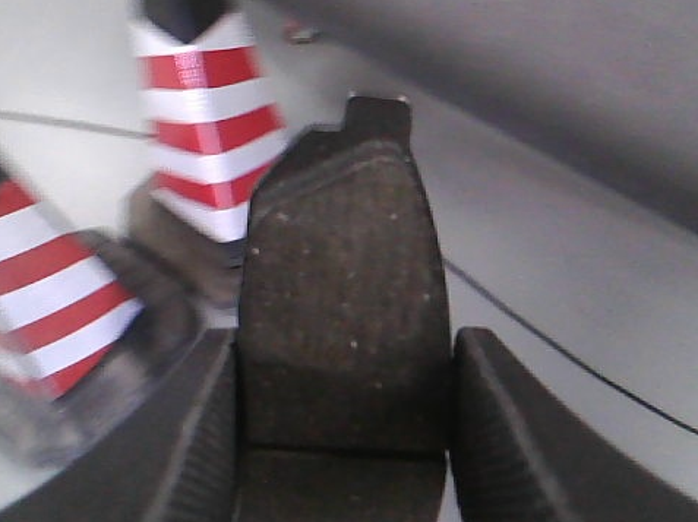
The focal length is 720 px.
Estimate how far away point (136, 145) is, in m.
1.603
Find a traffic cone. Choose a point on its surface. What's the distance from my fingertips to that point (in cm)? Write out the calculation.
Where the fingertips would meet: pixel (347, 384), depth ≈ 12.0 cm
Traffic cone: pixel (218, 126), depth ≈ 117.0 cm
Forward = object depth − fingertip depth = 117.0 − 12.0 = 105.0 cm
Right of the fingertips ≈ -20.6 cm
Down from the fingertips ≈ -15.5 cm
Total distance = √(forward² + right² + down²) = √(105.0² + (-20.6)² + (-15.5)²) = 108.1 cm
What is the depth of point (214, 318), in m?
1.339
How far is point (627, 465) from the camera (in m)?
0.081
